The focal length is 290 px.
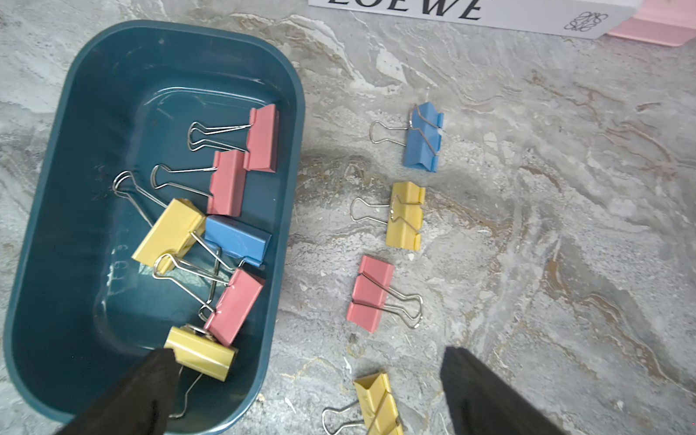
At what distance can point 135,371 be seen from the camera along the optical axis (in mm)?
73

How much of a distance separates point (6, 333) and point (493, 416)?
259 millimetres

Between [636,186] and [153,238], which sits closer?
[153,238]

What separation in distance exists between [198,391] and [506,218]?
0.917 ft

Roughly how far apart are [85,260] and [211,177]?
11.1 cm

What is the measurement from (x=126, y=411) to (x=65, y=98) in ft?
0.686

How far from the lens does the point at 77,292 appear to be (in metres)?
0.201

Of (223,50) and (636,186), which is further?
(636,186)

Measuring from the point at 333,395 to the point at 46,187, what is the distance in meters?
0.253

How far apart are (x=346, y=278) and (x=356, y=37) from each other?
0.207 m

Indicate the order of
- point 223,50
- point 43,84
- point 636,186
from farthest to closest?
point 636,186 → point 43,84 → point 223,50

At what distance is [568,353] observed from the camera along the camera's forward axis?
0.912 feet

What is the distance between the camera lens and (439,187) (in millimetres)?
272

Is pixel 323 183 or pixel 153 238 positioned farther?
pixel 323 183

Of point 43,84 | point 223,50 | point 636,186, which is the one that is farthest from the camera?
point 636,186

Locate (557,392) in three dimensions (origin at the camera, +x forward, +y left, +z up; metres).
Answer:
(0.275, -0.169, -0.132)

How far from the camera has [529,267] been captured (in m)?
0.278

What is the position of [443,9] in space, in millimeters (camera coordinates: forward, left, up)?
(264, -84, 175)

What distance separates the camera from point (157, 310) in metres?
0.230

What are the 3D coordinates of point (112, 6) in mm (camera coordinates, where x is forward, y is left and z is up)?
(240, 224, 188)

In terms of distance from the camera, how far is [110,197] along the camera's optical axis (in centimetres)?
21.9

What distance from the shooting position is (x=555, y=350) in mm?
277

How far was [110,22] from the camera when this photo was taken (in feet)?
0.784
